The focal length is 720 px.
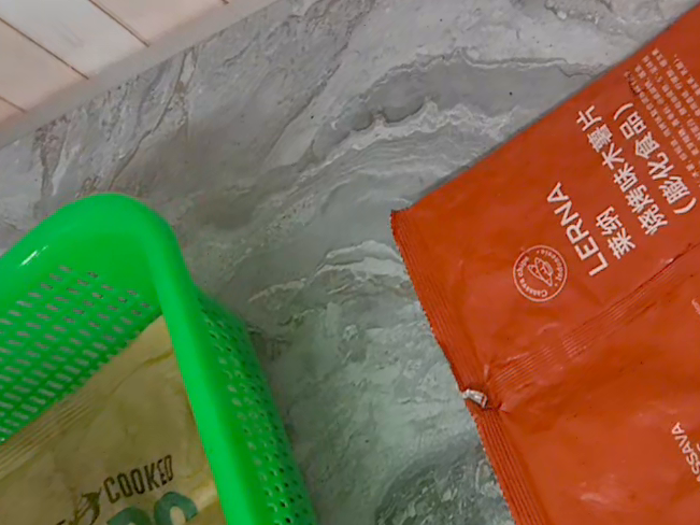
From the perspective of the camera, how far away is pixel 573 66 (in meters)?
0.362

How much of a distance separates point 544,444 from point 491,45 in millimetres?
207

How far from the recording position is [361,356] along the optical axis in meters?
0.393

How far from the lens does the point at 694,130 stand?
30.7cm

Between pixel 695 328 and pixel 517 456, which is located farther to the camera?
pixel 517 456

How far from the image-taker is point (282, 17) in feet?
1.631

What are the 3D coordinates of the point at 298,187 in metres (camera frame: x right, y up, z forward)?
(-0.027, 0.043, 0.448)

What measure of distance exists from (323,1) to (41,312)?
0.770 ft

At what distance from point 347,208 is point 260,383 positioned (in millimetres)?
100

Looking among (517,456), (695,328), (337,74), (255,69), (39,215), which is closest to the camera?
(695,328)

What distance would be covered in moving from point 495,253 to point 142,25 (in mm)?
365

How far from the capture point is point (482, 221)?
1.165ft

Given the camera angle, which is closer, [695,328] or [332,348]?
[695,328]

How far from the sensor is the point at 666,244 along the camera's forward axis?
306mm

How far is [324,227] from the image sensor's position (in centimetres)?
42.9

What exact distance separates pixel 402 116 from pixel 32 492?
26.2 cm

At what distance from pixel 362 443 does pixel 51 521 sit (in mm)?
156

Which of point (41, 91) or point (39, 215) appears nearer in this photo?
point (39, 215)

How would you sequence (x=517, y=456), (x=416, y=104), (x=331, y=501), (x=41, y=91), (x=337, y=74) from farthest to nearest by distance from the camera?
(x=41, y=91), (x=337, y=74), (x=416, y=104), (x=331, y=501), (x=517, y=456)

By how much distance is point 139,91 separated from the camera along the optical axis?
56.0 centimetres

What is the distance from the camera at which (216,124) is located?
1.657 feet

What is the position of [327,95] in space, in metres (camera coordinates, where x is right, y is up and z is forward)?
(-0.011, 0.097, 0.454)

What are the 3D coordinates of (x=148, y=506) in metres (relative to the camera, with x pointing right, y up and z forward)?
(-0.092, -0.110, 0.393)
